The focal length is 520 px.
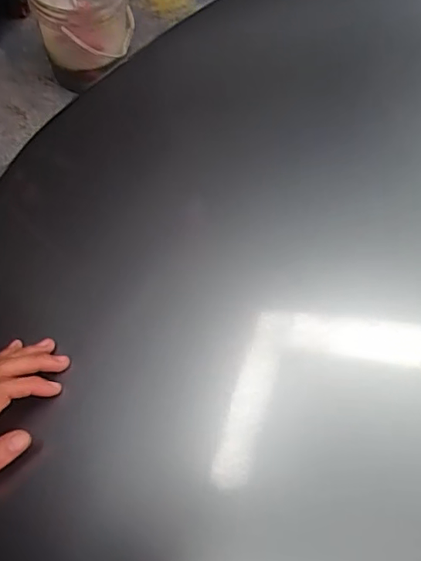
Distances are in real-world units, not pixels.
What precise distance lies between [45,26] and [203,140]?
0.78m

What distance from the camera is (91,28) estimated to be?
1.55 m

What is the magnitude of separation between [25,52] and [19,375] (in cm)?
176.8

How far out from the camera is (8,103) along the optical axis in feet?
6.01

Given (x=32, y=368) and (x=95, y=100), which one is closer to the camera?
(x=32, y=368)

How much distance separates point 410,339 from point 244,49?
1.04 m

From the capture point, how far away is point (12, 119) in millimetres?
1813

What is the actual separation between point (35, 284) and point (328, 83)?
1060 millimetres

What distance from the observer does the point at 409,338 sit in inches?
61.90

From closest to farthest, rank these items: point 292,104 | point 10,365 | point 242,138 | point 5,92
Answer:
point 10,365, point 292,104, point 242,138, point 5,92

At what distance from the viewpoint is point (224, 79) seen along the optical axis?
1.00 m

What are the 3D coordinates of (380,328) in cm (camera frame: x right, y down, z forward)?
(51.5, 14.6, 158.8)

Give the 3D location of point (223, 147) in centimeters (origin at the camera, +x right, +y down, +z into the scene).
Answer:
(3.0, -30.8, 119.1)

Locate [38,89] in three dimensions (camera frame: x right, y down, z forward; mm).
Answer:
(-624, -693, 1850)

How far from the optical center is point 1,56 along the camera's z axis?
1883 millimetres

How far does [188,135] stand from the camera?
1.21 m

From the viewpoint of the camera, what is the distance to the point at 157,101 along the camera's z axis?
1.19 meters

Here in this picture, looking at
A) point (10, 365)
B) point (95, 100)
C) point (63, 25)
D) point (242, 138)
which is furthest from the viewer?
point (63, 25)

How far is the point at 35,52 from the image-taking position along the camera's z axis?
1863mm

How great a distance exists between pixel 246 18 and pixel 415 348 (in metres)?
1.13

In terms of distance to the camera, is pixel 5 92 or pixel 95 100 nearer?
pixel 95 100

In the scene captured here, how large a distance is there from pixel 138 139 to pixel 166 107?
5.76 inches
